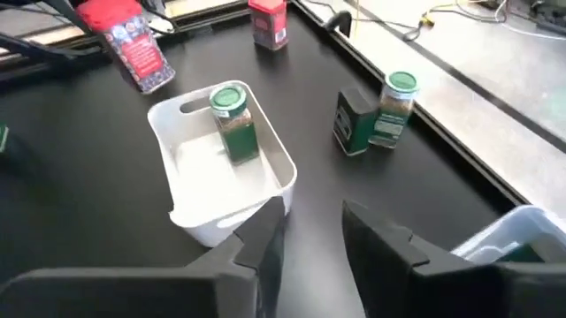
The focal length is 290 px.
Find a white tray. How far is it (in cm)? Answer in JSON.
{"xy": [221, 191], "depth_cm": 38.3}
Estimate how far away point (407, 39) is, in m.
2.141
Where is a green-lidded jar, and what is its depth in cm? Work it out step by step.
Position in the image: (228, 96)
Edges: (218, 128), (252, 119)
Size in pixels = sqrt((252 - 218)^2 + (128 - 119)^2) = 35 px
Physical size: about 4.3 cm
Distance from the camera = focal length * physical size / size in pixels = 290 * 4.3 / 35 = 35.6 cm
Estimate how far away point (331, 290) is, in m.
0.307
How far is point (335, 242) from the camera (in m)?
0.340
